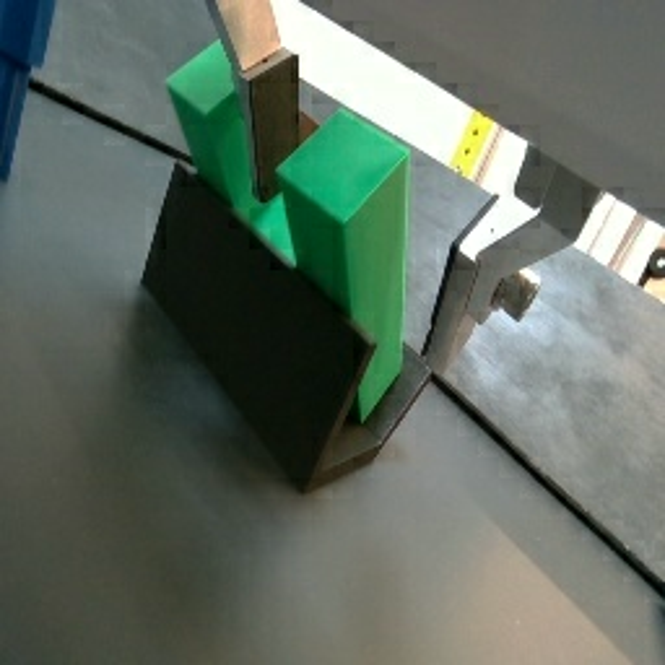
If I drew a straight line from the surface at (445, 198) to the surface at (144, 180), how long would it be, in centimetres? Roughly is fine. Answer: The estimated distance from the surface at (144, 180) to the surface at (445, 198) is 31 centimeters.
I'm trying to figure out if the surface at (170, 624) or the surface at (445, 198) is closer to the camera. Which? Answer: In this photo, of the surface at (170, 624) and the surface at (445, 198), the one closer to the camera is the surface at (170, 624).
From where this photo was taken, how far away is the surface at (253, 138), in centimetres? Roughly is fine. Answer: The surface at (253, 138) is at a depth of 15 centimeters.
